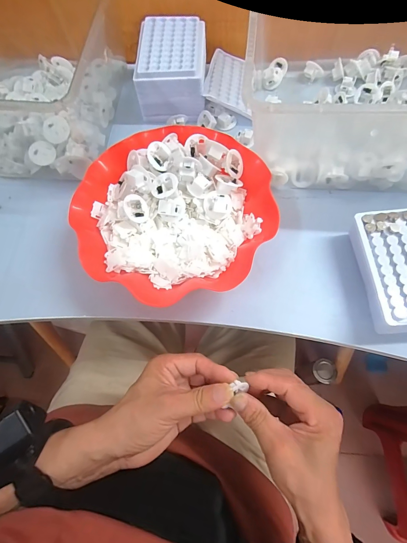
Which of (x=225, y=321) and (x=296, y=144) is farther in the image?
(x=296, y=144)

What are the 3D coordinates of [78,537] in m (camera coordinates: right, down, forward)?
(-0.093, 0.198, 0.215)

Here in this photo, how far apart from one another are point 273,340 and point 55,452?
1.036 feet

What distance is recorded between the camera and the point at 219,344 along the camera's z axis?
0.485 metres

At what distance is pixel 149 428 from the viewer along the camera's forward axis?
0.245 meters

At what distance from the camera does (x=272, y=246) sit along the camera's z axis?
37.0 cm

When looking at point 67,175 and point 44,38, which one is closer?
point 67,175

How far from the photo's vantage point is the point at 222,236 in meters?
0.325

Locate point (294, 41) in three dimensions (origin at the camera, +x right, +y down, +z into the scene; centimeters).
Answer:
(15.3, -38.5, 48.3)

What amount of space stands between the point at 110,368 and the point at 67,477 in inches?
7.38

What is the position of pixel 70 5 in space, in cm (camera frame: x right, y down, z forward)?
(-21.2, -42.3, 45.9)

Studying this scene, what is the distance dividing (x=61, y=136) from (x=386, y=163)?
41.8 centimetres

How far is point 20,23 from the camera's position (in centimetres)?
49.3

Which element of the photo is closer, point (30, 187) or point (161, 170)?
point (161, 170)

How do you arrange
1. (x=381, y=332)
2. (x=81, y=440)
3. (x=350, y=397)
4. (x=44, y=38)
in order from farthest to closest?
(x=350, y=397), (x=44, y=38), (x=381, y=332), (x=81, y=440)

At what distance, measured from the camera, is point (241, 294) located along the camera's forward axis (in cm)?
34.8

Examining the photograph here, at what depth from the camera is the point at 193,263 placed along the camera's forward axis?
0.321m

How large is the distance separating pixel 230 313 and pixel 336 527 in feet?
0.679

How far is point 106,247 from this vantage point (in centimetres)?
32.3

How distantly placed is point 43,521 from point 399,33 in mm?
758

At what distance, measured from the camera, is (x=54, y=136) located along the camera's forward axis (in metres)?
0.390

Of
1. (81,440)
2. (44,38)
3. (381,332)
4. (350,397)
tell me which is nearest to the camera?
(81,440)

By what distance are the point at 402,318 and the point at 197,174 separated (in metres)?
0.262
